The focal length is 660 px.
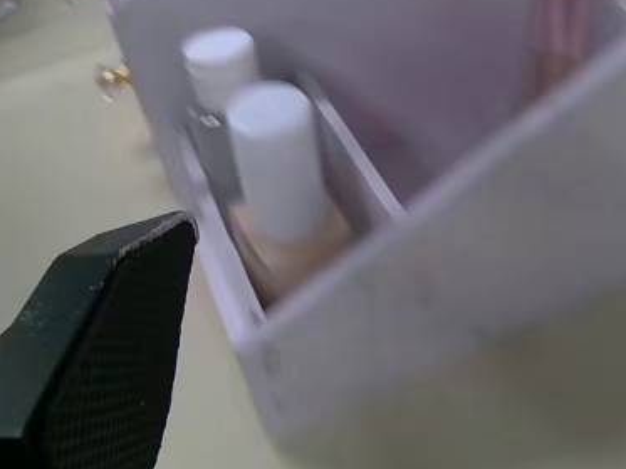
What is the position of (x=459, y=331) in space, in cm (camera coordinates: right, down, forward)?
(5.4, 3.6, 24.5)

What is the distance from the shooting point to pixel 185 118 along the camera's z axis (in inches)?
10.53

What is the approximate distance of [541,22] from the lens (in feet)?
0.892

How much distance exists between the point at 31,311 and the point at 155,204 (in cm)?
26.6

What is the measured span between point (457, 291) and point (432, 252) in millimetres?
30

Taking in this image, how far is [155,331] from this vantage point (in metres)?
0.084

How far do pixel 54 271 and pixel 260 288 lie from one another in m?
0.146

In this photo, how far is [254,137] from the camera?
0.182m

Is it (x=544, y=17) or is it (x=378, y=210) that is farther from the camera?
(x=544, y=17)

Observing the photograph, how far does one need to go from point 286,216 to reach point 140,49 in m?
0.092

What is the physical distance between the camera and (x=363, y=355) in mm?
228

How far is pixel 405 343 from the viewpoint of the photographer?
235mm

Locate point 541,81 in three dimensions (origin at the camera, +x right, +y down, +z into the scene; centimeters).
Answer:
(9.9, -6.6, 27.4)

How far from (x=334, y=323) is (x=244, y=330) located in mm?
28

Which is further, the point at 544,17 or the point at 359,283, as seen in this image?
the point at 544,17

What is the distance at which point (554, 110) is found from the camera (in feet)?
0.579

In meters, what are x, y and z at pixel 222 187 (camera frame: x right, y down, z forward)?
(-0.033, -0.018, 0.246)

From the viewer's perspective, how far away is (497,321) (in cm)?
25.2

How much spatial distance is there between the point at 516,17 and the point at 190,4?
0.146 m

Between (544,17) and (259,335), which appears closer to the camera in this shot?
(259,335)

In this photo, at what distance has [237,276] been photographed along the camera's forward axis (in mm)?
219
